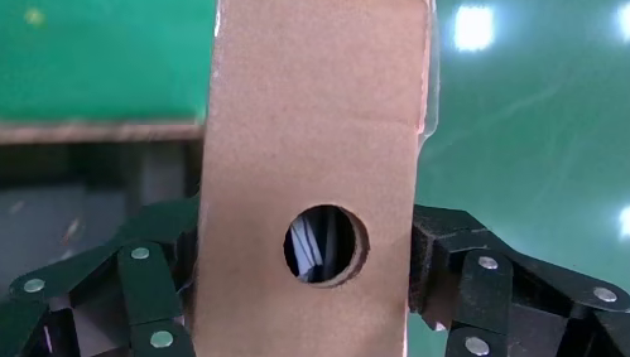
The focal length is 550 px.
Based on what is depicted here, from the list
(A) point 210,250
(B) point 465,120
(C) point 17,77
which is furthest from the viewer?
(B) point 465,120

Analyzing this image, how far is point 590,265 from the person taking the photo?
2.773 feet

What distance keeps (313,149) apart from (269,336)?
4.5 centimetres

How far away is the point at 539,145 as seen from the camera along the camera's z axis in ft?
2.55

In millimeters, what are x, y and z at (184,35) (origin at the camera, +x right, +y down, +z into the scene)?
(-135, -148, 558)

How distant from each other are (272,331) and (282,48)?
0.215 ft

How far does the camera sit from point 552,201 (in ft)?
2.62

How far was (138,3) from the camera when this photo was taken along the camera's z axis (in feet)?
1.75

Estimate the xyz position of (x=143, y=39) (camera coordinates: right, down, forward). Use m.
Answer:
(-0.174, -0.140, 0.540)

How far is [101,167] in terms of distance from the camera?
554mm

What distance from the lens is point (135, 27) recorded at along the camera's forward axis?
21.10 inches

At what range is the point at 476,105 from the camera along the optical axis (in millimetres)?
727

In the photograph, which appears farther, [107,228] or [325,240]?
[107,228]

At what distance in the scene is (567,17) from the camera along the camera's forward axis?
2.534 ft

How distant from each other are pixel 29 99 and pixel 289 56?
46.3 centimetres

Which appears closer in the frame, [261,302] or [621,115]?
[261,302]

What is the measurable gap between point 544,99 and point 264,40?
0.72m

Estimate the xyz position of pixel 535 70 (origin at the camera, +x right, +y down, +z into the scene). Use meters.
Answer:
(0.292, -0.145, 0.761)

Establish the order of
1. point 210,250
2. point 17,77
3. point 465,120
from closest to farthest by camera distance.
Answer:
point 210,250, point 17,77, point 465,120

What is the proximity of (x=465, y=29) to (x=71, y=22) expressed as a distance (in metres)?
0.47

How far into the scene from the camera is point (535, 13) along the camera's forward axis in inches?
29.53

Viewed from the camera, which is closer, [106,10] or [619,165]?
[106,10]

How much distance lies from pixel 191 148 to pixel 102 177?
111mm
